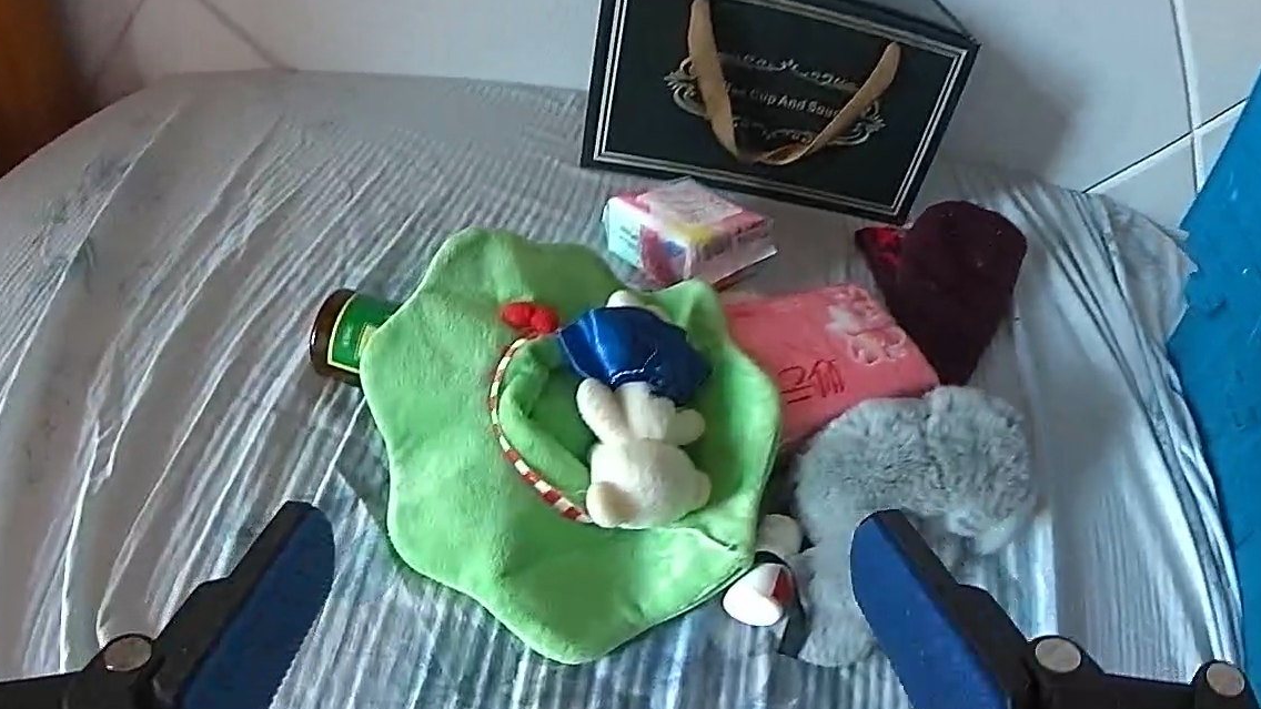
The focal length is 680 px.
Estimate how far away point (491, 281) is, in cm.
33.9
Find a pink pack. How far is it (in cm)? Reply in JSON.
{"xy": [823, 350], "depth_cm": 34.3}
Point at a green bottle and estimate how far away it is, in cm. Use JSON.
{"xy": [340, 338], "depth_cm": 32.8}
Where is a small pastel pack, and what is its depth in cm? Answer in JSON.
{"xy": [684, 233], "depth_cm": 40.0}
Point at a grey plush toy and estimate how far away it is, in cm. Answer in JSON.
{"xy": [922, 472], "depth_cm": 27.3}
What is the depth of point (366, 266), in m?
0.429
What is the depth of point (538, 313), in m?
0.327
